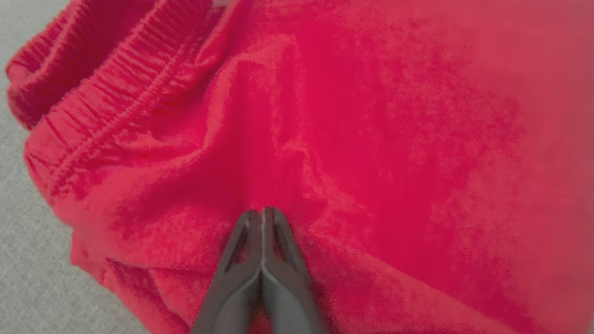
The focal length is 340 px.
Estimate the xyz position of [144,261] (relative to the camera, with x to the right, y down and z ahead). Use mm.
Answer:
(-43, 27, 91)

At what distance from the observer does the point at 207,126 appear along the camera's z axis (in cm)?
10.3

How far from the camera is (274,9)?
11.9cm

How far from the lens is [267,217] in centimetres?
9.4

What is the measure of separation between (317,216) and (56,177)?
0.078 meters

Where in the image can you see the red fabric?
(403,120)

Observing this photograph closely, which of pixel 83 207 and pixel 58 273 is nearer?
pixel 83 207

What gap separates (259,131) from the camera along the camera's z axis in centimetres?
10.7

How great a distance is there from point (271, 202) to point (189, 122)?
0.122ft

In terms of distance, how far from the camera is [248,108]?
0.352ft

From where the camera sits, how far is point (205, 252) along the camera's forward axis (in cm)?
9.2

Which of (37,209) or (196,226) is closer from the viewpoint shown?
(196,226)

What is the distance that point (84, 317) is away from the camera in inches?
4.46

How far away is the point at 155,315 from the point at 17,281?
0.079 metres

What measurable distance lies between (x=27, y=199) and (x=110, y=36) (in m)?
0.100

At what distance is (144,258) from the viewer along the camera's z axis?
9.2cm

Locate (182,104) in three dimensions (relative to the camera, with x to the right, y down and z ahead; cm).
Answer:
(-3.8, -2.0, 10.8)
